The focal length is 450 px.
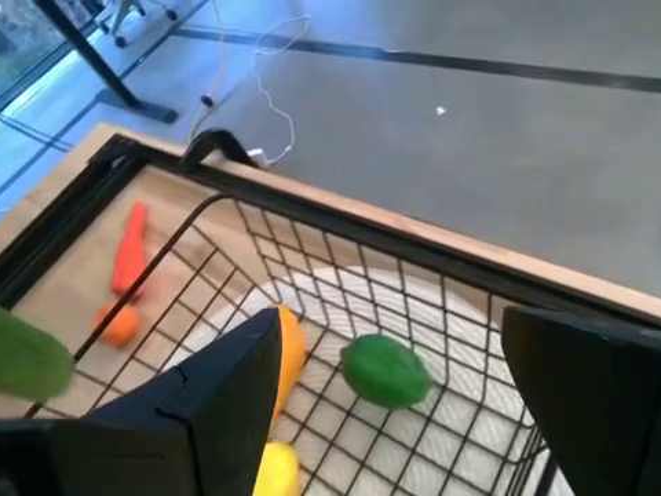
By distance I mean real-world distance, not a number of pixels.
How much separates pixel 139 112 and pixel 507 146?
210.7 centimetres

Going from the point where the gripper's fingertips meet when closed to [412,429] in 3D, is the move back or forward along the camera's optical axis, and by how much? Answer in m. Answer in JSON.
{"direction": "forward", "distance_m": 0.221}

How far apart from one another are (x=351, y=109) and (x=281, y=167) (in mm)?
421

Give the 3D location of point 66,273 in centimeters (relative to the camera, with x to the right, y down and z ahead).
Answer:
(-33.3, 3.2, 57.8)

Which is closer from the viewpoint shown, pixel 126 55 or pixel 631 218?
pixel 631 218

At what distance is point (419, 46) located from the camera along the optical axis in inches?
83.77

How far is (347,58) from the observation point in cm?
226.9

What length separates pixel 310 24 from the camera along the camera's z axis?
8.527 feet

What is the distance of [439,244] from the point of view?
397mm

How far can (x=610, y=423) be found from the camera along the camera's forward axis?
0.067 metres

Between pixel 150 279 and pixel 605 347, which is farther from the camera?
pixel 150 279

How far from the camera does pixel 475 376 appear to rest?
0.336m

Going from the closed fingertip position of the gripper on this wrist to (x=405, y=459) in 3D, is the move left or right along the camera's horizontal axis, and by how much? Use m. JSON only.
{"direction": "right", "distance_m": 0.039}

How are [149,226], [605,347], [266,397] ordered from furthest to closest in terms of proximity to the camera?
[149,226] > [266,397] > [605,347]

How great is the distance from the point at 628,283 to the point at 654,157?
0.482 m

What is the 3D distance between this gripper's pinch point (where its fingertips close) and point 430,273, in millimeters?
298

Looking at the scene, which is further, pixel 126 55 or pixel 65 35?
pixel 126 55

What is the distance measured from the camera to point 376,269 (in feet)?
1.386

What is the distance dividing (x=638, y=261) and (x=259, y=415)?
143.1 centimetres

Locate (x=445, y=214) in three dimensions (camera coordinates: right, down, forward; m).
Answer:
(0.399, -0.116, 1.525)

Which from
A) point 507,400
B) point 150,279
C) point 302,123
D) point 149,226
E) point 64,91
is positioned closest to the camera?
point 507,400

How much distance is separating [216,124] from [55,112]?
1429mm

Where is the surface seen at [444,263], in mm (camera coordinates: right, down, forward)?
(100, 14, 386)

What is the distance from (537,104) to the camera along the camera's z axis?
1666 millimetres

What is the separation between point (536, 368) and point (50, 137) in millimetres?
3332

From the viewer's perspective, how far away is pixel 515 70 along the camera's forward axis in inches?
71.31

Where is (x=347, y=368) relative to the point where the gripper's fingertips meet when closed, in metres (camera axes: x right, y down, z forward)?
(-0.003, 0.070, 0.220)
